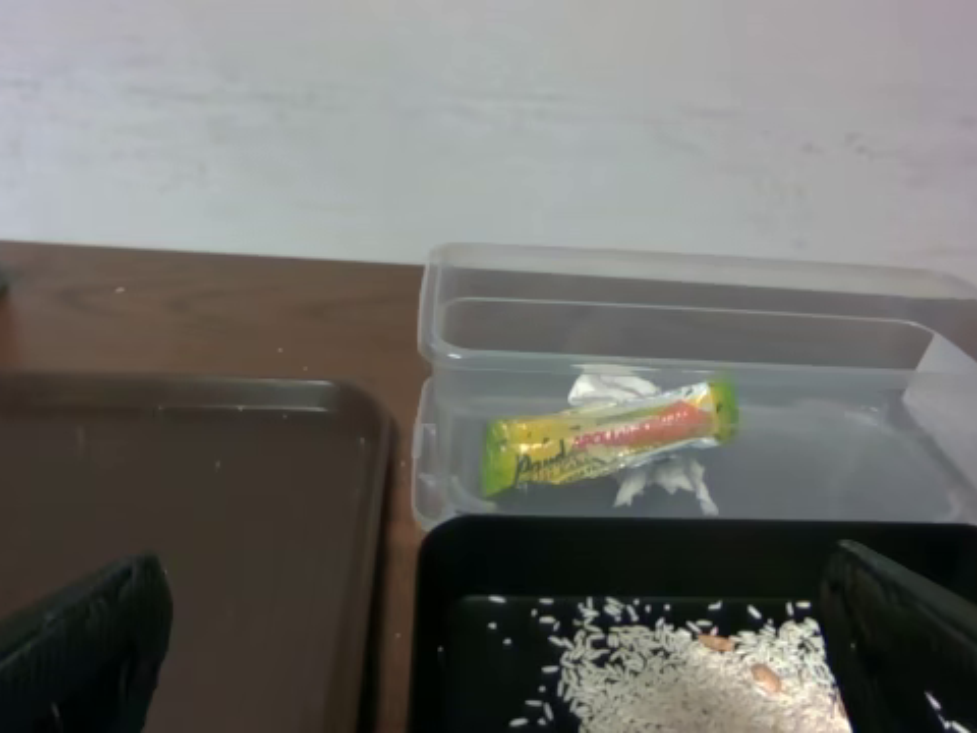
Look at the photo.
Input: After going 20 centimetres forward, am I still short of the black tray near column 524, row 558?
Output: No
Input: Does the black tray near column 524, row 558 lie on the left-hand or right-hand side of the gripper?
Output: Right
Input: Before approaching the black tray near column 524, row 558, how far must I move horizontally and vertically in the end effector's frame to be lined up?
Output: Right by 1.8 centimetres, down by 12.8 centimetres
